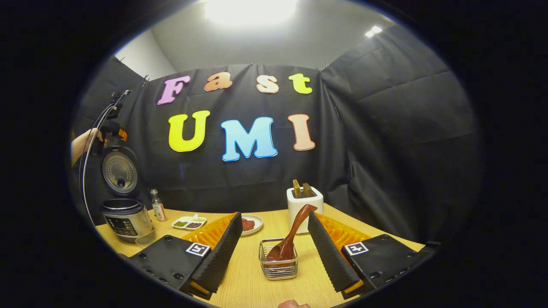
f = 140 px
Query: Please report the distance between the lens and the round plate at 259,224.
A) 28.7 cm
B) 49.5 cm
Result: B
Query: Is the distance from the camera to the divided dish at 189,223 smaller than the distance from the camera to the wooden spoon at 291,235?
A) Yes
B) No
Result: B
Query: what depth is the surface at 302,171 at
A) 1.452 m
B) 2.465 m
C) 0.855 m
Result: C
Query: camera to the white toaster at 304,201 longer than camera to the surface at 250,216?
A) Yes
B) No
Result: B
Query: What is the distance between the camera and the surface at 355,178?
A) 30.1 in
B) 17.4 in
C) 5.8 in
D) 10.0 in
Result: A
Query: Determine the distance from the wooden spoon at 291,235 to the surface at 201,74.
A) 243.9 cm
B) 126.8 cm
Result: B
